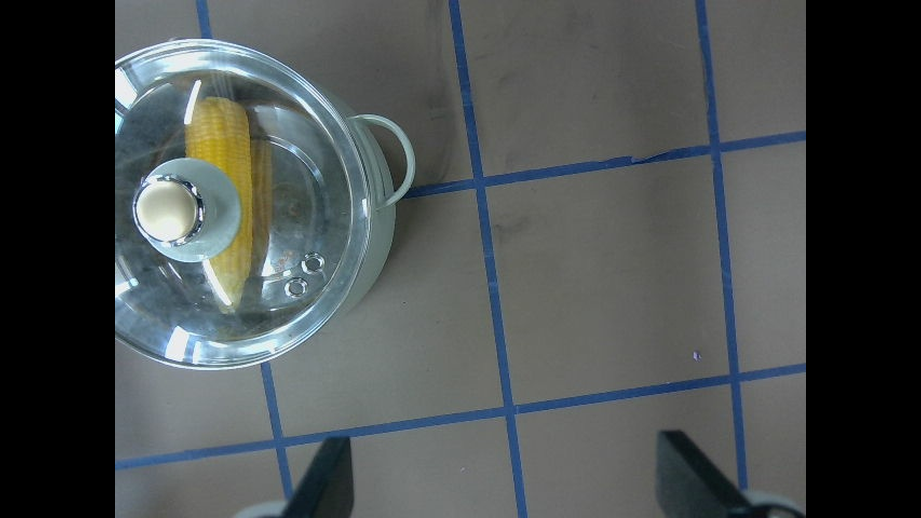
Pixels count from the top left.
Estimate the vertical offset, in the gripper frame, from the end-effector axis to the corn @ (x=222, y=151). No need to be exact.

Up 12 cm.

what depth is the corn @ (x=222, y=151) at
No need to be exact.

40 cm.

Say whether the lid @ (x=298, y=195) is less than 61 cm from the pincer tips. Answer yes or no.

Yes.

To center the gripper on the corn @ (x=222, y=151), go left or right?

Left.

